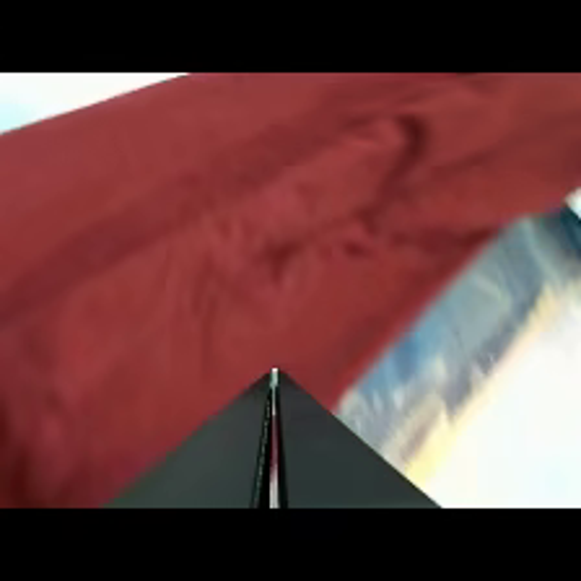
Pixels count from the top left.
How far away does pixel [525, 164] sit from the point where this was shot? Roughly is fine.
roughly 0.52m
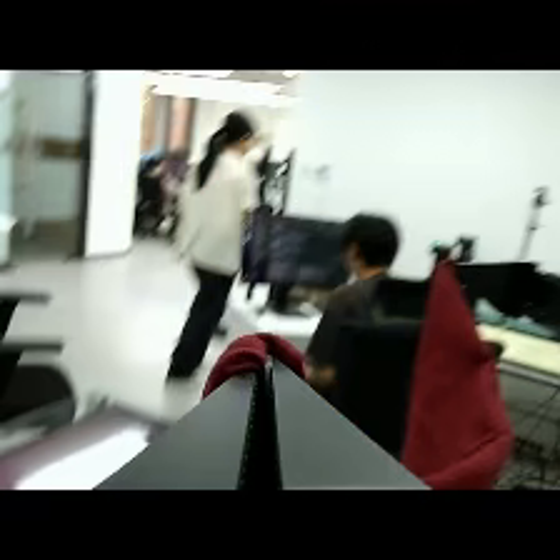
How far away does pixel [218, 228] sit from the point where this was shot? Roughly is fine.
roughly 2.73m
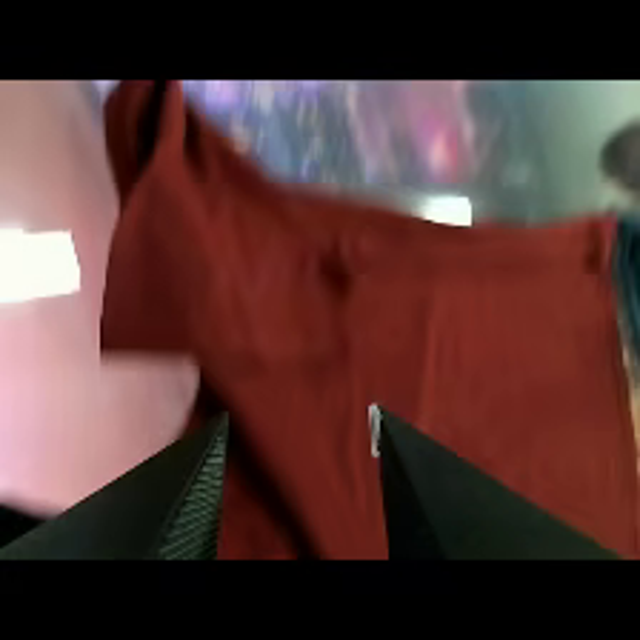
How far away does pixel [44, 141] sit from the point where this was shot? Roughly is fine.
roughly 0.34m
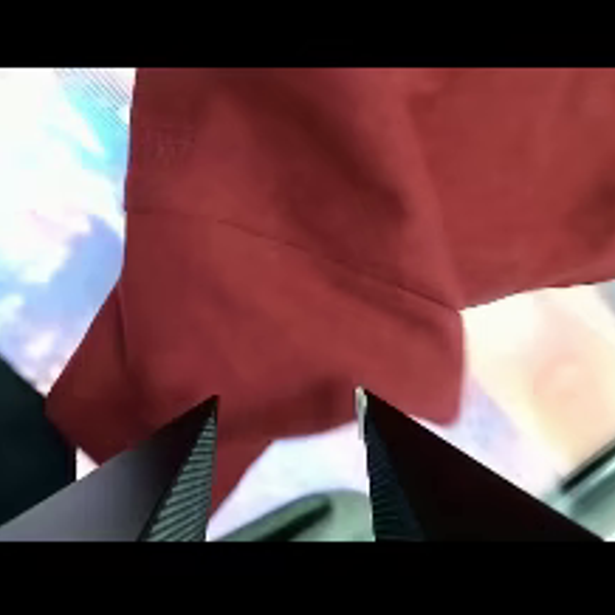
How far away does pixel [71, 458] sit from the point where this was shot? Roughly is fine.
roughly 0.22m
